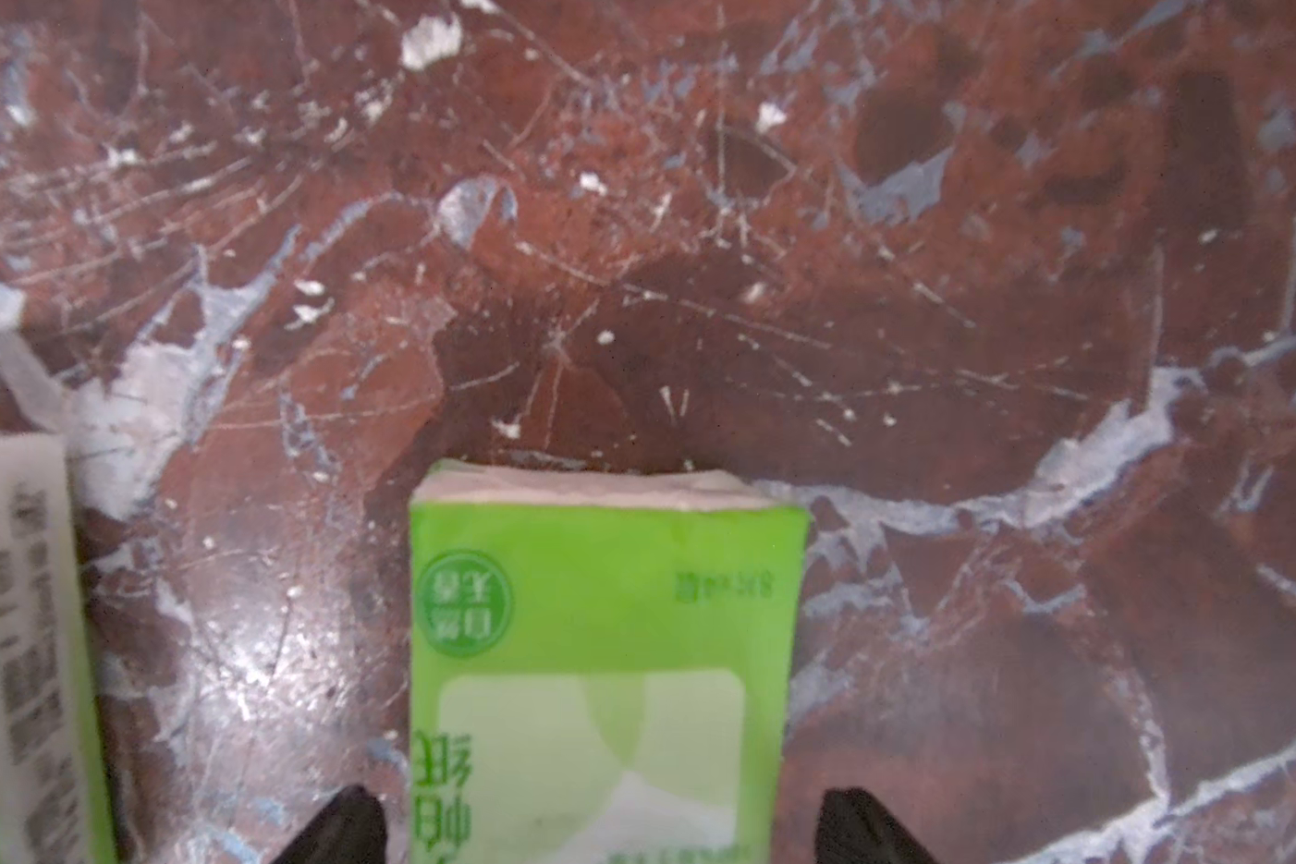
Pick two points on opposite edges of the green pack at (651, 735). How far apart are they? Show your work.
Physical size ≈ 4.9 cm
Opposite edges: (412, 734), (781, 737)
Size in the image = √((781 - 412)² + (737 - 734)²) = 369 px
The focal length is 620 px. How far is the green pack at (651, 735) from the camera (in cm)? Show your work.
Depth = focal length × physical size / size in the image = 620 × 4.9 / 369 = 8.2 cm
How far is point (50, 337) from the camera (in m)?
0.092
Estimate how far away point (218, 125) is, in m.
0.089
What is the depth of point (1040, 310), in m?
0.111
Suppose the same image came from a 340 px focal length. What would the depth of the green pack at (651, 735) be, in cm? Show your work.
Depth = focal length × physical size / size in the image = 340 × 4.9 / 369 = 4.5 cm
